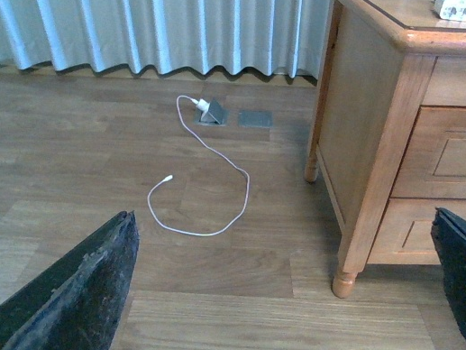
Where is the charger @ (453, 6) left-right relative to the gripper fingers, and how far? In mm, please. Right by 234 mm
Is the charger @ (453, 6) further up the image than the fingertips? Yes
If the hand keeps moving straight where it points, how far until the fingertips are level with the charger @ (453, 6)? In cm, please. 36.4 cm
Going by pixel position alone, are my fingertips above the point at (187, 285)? Yes
